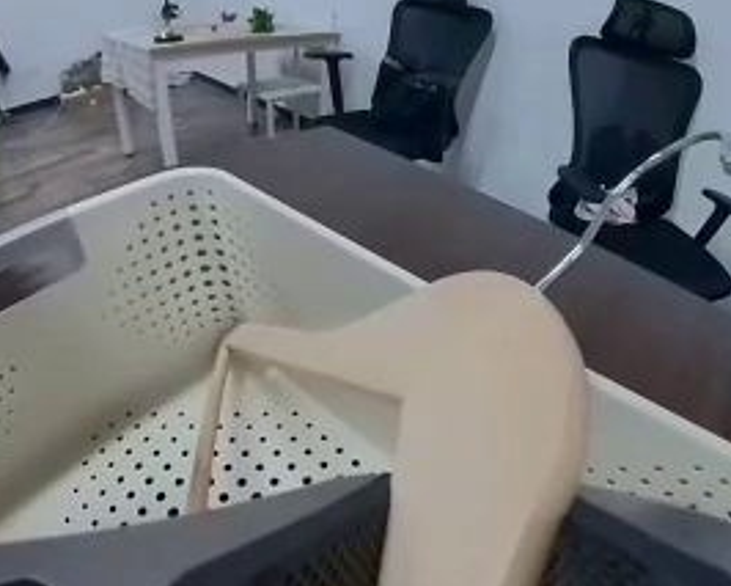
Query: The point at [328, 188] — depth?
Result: 573 mm
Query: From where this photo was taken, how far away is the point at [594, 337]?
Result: 345 mm
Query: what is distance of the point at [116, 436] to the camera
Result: 273 mm
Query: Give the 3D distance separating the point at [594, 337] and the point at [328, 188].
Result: 395 mm
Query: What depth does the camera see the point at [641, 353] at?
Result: 325 mm
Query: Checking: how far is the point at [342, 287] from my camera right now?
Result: 213 mm
